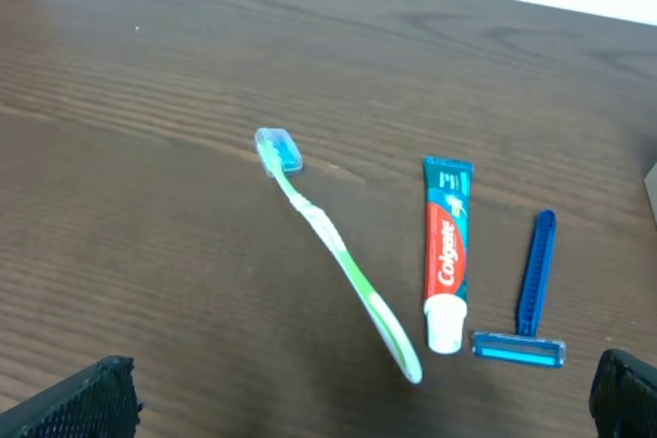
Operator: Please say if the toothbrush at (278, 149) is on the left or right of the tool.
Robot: Left.
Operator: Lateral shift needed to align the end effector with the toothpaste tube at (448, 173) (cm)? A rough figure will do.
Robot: 6 cm to the right.
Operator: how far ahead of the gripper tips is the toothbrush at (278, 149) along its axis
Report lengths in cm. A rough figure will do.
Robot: Approx. 23 cm.
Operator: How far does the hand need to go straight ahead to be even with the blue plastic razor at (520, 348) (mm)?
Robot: Approx. 116 mm.
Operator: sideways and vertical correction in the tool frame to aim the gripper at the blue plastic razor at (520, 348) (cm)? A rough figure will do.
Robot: 8 cm to the right, then 10 cm down.
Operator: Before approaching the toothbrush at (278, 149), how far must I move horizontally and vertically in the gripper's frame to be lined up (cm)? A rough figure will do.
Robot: 5 cm to the left, then 3 cm down.
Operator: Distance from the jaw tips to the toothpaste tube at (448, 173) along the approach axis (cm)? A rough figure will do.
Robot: Approx. 23 cm.
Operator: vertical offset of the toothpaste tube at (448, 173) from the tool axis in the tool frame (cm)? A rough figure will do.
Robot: 5 cm down.
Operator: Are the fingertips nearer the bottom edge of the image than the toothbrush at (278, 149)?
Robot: Yes.
